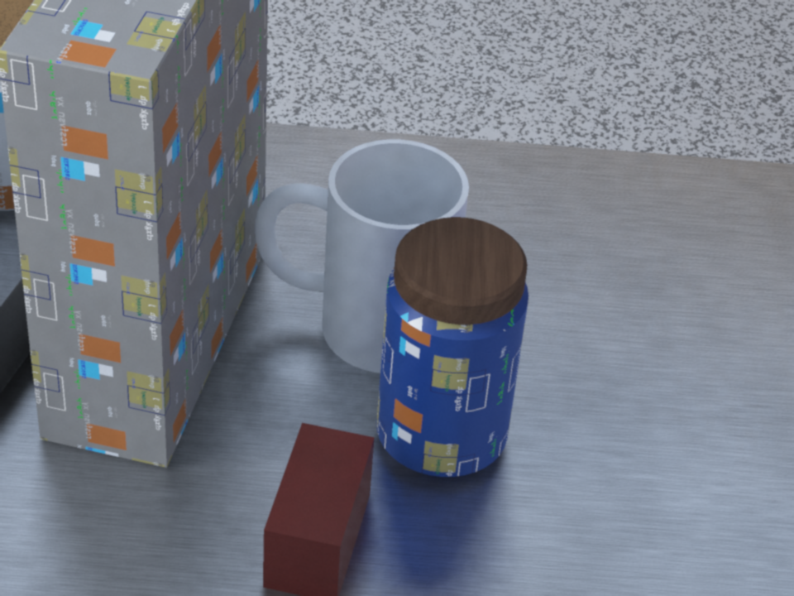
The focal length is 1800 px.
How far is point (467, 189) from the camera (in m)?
0.860
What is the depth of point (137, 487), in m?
0.838
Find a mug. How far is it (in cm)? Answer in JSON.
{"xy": [361, 242], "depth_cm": 84.8}
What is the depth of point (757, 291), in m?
0.963
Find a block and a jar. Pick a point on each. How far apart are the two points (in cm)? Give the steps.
Block: pixel (318, 511), depth ≈ 78.2 cm
Jar: pixel (452, 346), depth ≈ 78.8 cm
Offset across the image ≈ 9.2 cm
Depth offset = 78.8 − 78.2 = 0.6 cm
Distance = √(offset across the image² + depth offset²) = √(9.2² + 0.6²) = 9.2 cm
